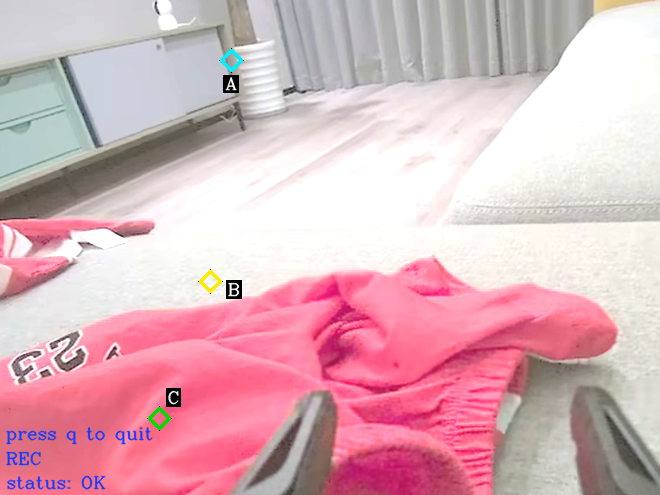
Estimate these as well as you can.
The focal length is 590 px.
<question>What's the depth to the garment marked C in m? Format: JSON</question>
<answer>{"answer_m": 0.21}</answer>
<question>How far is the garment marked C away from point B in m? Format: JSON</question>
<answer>{"answer_m": 0.21}</answer>
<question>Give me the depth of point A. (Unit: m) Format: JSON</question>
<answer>{"answer_m": 3.24}</answer>
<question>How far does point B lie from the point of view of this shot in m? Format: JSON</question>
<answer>{"answer_m": 0.42}</answer>
